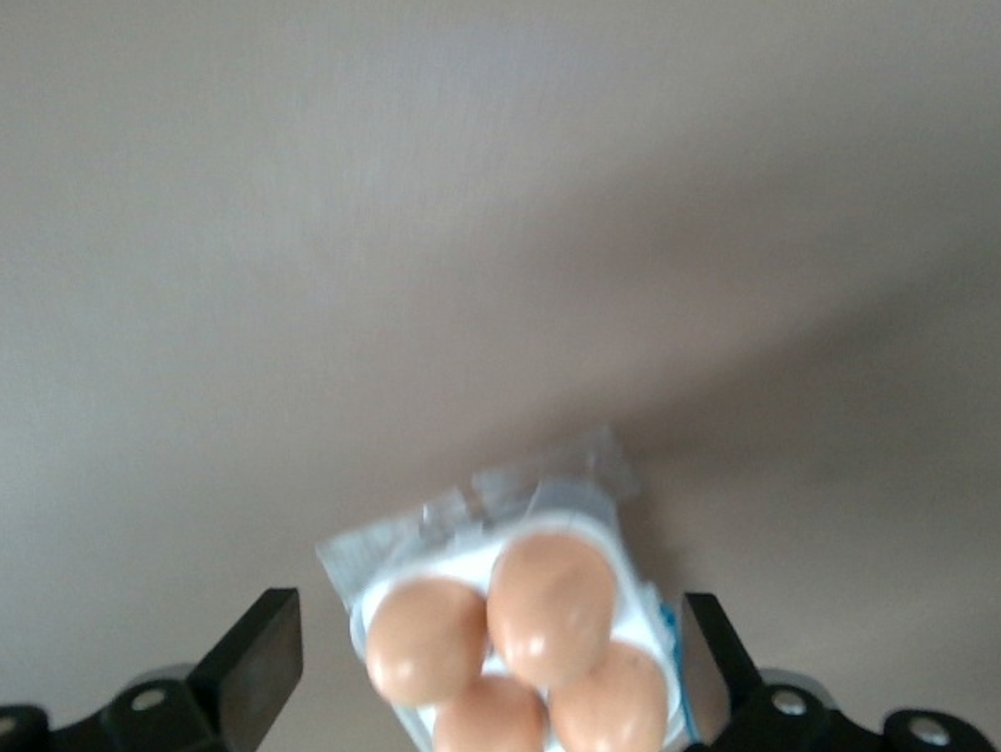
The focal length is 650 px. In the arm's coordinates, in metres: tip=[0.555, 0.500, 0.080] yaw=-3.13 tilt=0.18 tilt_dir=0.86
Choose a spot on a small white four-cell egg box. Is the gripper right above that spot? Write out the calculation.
Small white four-cell egg box: pixel (503, 637)
Going straight down, the gripper lands at: (536, 472)
Error right in the image: about -0.004 m
Error up in the image: about -0.033 m
Image right, in the arm's axes = (cos(yaw), sin(yaw)) = (cos(-3.13), sin(-3.13)) = (-1.000, -0.012)
Image up, in the arm's axes = (-sin(yaw), cos(yaw)) = (0.012, -1.000)
Move = error right * image right + error up * image up = -0.004 * (-1.000, -0.012) + (-0.033) * (0.012, -1.000) = (0.004, 0.033) m
Target = tip + move = (0.555, 0.500) + (0.004, 0.033) = (0.559, 0.533) m
Distance to move = sqrt(0.004^2 + 0.033^2) = 0.033 m
Lined up (within 0.02 m)? 0.033 >= 0.02, so no
